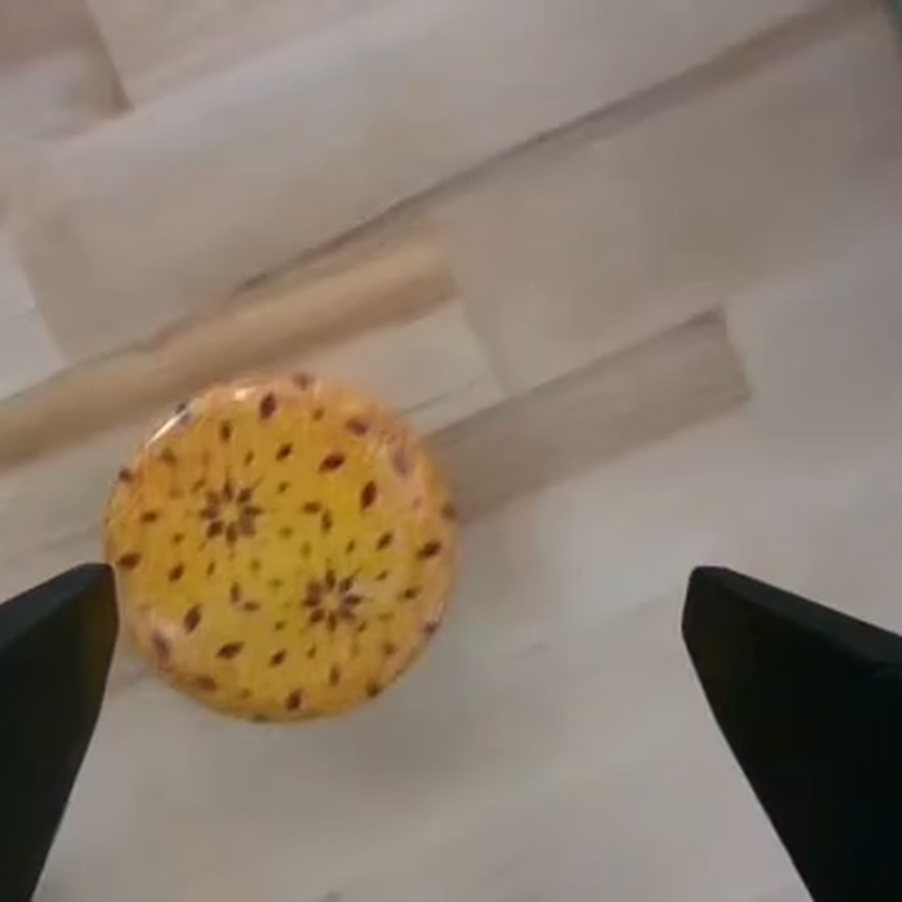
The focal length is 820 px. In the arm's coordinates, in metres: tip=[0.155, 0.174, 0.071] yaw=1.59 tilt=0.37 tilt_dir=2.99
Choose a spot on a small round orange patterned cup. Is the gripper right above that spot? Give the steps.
Small round orange patterned cup: pixel (279, 527)
Spot straight below the gripper: (380, 570)
Offset right in the image ≈ -0.018 m
Offset up in the image ≈ 0.007 m
Image right, in the arm's axes = (cos(yaw), sin(yaw)) = (cos(1.59), sin(1.59)) = (-0.019, 1.000)
Image up, in the arm's axes = (-sin(yaw), cos(yaw)) = (-1.000, -0.019)
Move = offset right × image right + offset up × image up = -0.018 × (-0.019, 1.000) + 0.007 × (-1.000, -0.019) = (-0.007, -0.018) m
New position = tip + move = (0.155, 0.174) + (-0.007, -0.018) = (0.148, 0.156) m
Length of the move = √((-0.007)² + (-0.018)²) = 0.019 m
Lined up (within 0.02 m)? 0.019 < 0.02, so yes
